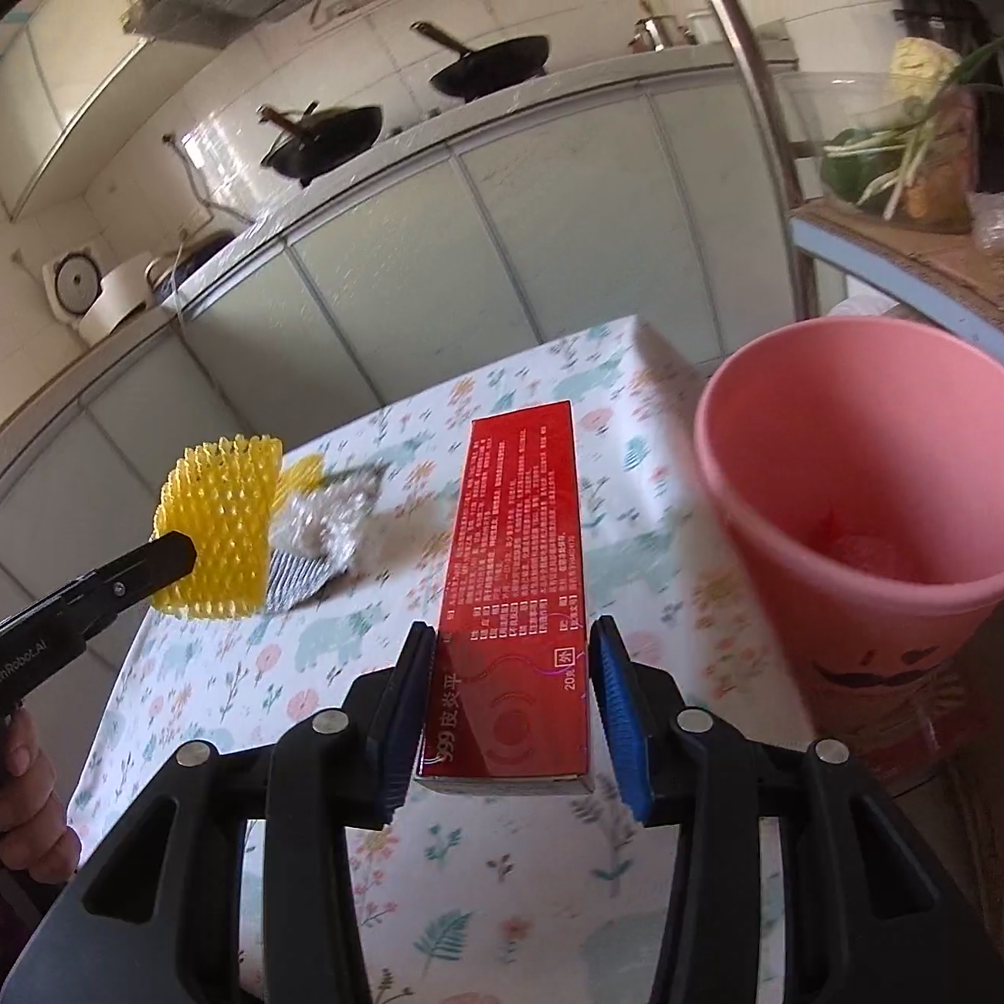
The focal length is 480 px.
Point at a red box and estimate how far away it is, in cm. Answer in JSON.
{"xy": [507, 692], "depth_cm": 10.8}
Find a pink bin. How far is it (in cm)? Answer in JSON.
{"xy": [885, 476], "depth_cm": 29.1}
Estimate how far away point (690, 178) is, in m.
0.73
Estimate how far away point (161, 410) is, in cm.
82.4
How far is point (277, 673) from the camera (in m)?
0.25
